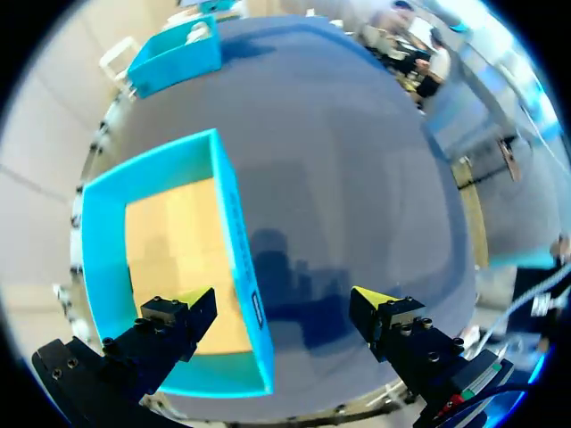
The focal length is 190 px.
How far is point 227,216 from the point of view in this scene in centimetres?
21.8

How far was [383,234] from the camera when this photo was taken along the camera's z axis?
0.361 metres

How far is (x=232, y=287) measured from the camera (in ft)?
1.049

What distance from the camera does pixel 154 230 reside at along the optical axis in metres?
0.330

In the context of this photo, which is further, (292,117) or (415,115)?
(415,115)

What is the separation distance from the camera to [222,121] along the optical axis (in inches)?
15.63

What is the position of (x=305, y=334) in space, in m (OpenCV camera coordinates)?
(0.042, 0.223, 0.311)

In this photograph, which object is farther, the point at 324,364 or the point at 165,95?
the point at 165,95

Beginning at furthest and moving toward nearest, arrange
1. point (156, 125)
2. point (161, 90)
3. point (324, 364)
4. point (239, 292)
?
point (161, 90)
point (156, 125)
point (324, 364)
point (239, 292)

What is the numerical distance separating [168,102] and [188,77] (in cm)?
11.6

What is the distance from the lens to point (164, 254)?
0.322 m

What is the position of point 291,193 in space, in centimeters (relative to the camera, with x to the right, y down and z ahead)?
(1.5, -5.0, 36.7)

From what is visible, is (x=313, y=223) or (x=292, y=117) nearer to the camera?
(x=313, y=223)

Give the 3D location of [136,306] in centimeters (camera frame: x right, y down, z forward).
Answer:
(-32.7, 19.6, 29.0)

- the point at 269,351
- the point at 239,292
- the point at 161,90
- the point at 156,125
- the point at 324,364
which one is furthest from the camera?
the point at 161,90

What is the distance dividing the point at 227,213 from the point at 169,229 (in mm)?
202

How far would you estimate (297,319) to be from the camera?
31.7cm

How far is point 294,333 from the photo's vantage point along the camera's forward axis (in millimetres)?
311

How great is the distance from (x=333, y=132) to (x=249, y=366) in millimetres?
511

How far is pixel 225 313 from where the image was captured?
0.308m

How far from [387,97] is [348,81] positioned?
5.60 inches

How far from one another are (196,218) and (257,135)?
0.722 feet

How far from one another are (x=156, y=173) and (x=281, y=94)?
368 mm
